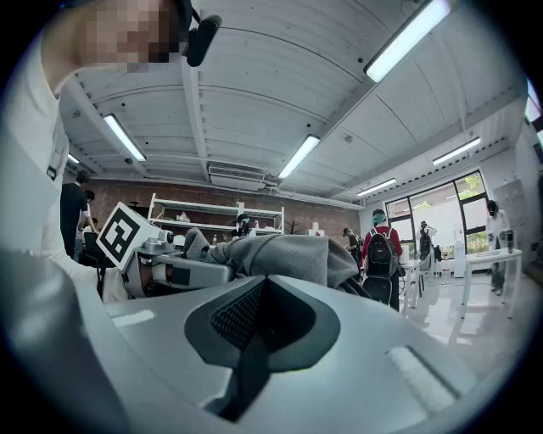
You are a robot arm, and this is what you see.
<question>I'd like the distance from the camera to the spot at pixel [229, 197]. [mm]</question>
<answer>I'd say 3344 millimeters.</answer>
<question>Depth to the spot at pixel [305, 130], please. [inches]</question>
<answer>It's about 71.6 inches away.</answer>
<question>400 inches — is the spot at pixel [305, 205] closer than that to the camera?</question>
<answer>yes</answer>
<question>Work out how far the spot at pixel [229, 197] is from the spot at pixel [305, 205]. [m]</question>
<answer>About 2.296 meters, straight-line.</answer>
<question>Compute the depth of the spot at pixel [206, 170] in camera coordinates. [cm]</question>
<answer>Approximately 267.7 centimeters.</answer>
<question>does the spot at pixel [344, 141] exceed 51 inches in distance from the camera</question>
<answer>yes</answer>
